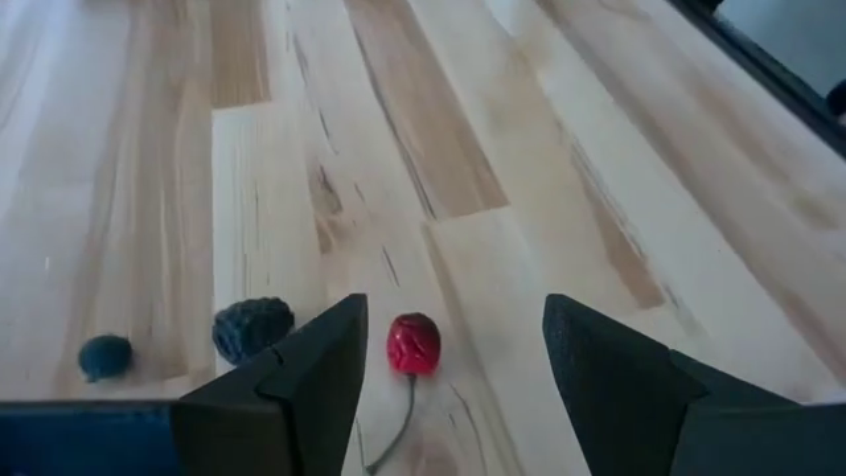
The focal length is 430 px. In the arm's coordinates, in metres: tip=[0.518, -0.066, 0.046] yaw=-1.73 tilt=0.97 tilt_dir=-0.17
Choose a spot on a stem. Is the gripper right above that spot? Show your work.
Stem: at (411, 394)
Spot straight below the gripper: (453, 384)
Offset right in the picture ~ -0.014 m
Offset up in the picture ~ -0.004 m
Picture right, in the arm's axes = (cos(yaw), sin(yaw)) = (cos(-1.73), sin(-1.73)) = (-0.159, -0.987)
Picture up, in the arm's axes = (-sin(yaw), cos(yaw)) = (0.987, -0.159)
Move = offset right * picture right + offset up * picture up = -0.014 * (-0.159, -0.987) + (-0.004) * (0.987, -0.159) = (-0.002, 0.014) m
Goal = tip + move = (0.518, -0.066) + (-0.002, 0.014) = (0.516, -0.052) m
Distance to move = sqrt((-0.002)**2 + 0.014**2) = 0.014 m
Lined up (within 0.02 m)? 0.014 < 0.02, so yes
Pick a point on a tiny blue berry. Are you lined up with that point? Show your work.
Tiny blue berry: at (105, 356)
Spot straight below the gripper: (453, 384)
Offset right in the picture ~ -0.119 m
Offset up in the picture ~ 0.005 m
Picture right, in the arm's axes = (cos(yaw), sin(yaw)) = (cos(-1.73), sin(-1.73)) = (-0.159, -0.987)
Picture up, in the arm's axes = (-sin(yaw), cos(yaw)) = (0.987, -0.159)
Move = offset right * picture right + offset up * picture up = -0.119 * (-0.159, -0.987) + 0.005 * (0.987, -0.159) = (0.024, 0.117) m
Goal = tip + move = (0.518, -0.066) + (0.024, 0.117) = (0.542, 0.051) m
Distance to move = sqrt(0.024**2 + 0.117**2) = 0.119 m
Lined up (within 0.02 m)? 0.119 >= 0.02, so no
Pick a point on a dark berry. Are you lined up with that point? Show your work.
Dark berry: at (251, 328)
Spot straight below the gripper: (453, 384)
Offset right in the picture ~ -0.068 m
Offset up in the picture ~ 0.012 m
Picture right, in the arm's axes = (cos(yaw), sin(yaw)) = (cos(-1.73), sin(-1.73)) = (-0.159, -0.987)
Picture up, in the arm's axes = (-sin(yaw), cos(yaw)) = (0.987, -0.159)
Move = offset right * picture right + offset up * picture up = -0.068 * (-0.159, -0.987) + 0.012 * (0.987, -0.159) = (0.023, 0.065) m
Goal = tip + move = (0.518, -0.066) + (0.023, 0.065) = (0.541, -0.001) m
Distance to move = sqrt(0.023**2 + 0.065**2) = 0.069 m
Lined up (within 0.02 m)? 0.069 >= 0.02, so no
